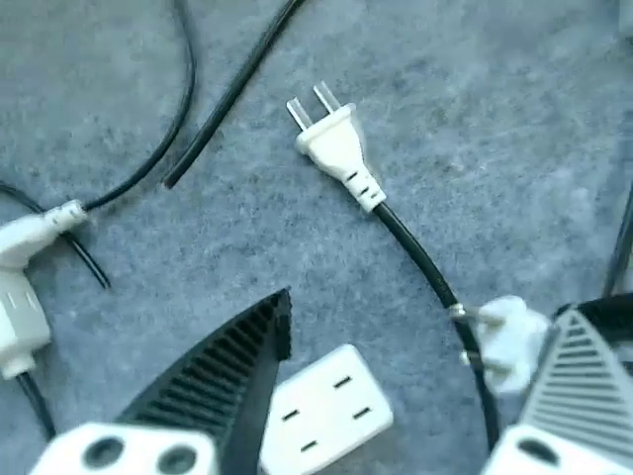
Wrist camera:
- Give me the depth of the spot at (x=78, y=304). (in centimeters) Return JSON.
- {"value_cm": 19.4}
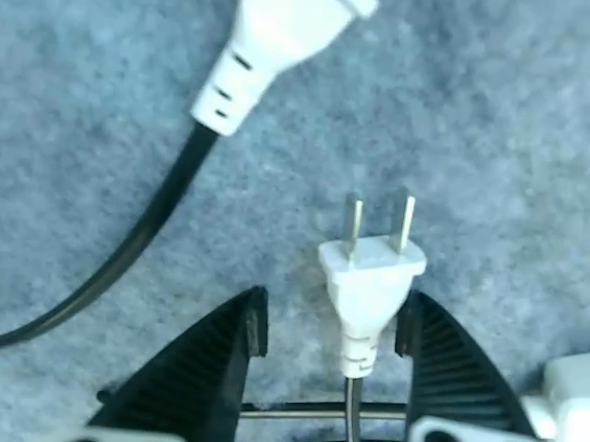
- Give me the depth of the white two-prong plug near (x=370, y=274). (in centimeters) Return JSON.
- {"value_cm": 11.3}
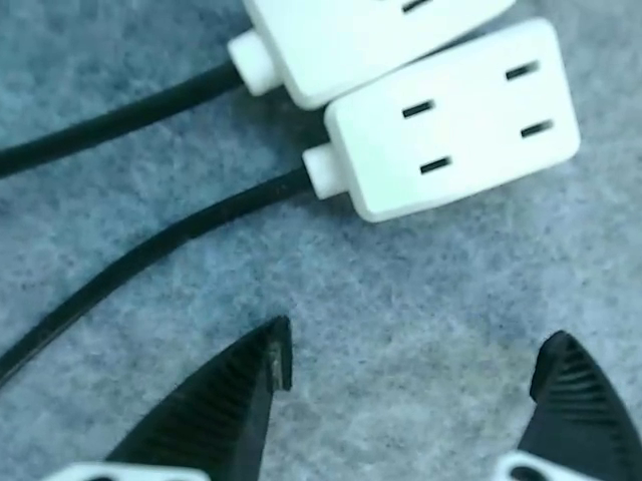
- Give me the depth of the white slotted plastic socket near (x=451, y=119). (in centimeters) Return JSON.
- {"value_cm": 9.0}
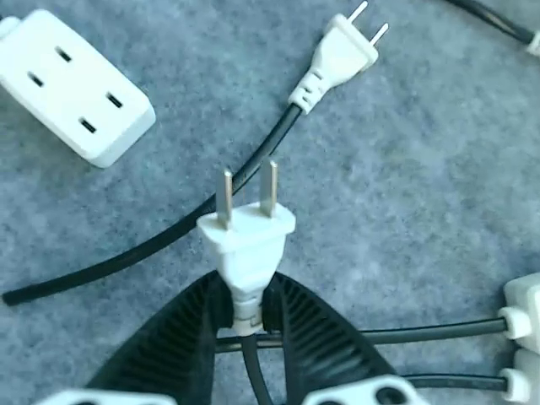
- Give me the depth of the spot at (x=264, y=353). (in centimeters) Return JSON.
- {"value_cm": 14.3}
